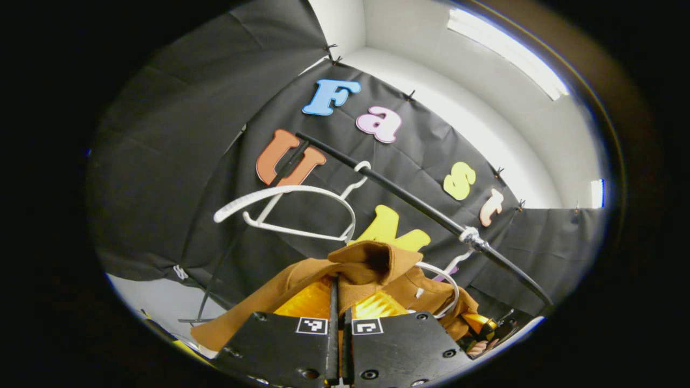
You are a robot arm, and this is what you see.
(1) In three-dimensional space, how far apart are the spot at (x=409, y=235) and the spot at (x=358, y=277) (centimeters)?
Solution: 62.2 cm
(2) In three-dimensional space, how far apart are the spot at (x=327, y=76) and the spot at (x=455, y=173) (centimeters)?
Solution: 91.5 cm
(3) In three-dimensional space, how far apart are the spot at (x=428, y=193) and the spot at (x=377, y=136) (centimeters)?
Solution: 37.1 cm
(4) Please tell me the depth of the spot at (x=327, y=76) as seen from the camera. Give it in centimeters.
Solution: 76.2 cm
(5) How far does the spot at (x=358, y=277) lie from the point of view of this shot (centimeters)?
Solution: 11.5 cm
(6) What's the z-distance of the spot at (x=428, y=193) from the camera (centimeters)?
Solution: 69.6 cm
